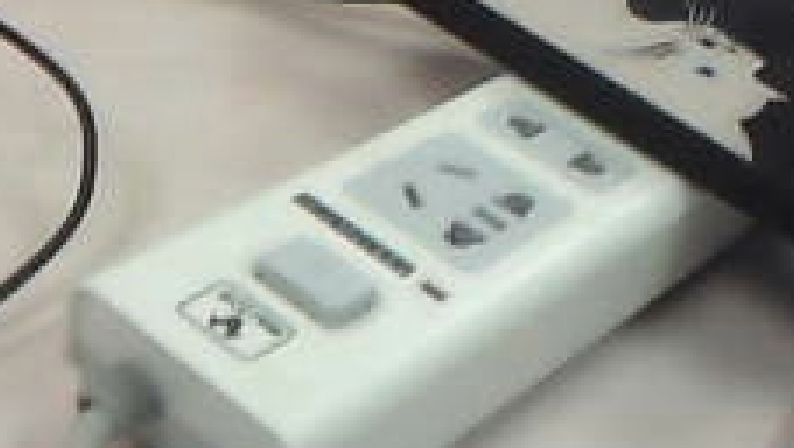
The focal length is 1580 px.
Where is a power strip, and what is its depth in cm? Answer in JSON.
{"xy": [323, 334], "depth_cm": 27.6}
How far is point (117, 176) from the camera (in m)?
0.355
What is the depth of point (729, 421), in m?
0.329
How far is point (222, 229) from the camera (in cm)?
29.2
